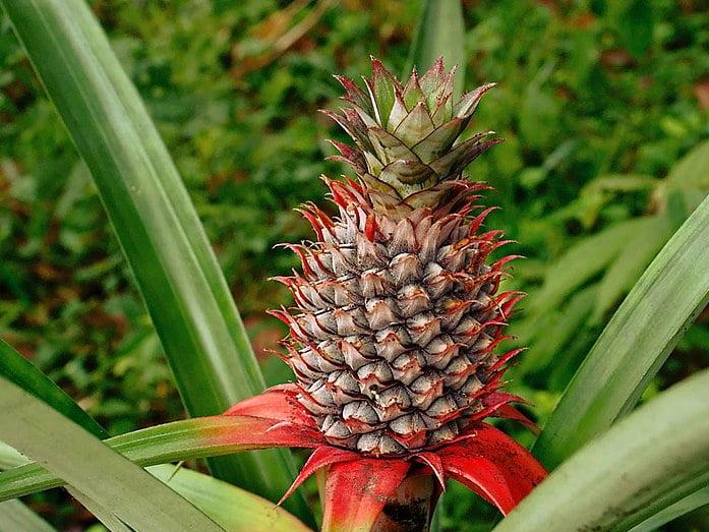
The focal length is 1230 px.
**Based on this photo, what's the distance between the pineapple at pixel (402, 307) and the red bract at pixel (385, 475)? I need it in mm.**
73

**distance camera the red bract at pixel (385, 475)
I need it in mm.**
526

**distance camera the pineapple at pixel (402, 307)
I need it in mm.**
536

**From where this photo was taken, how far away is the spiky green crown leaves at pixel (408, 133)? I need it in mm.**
519

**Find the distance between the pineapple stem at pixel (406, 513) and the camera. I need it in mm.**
562

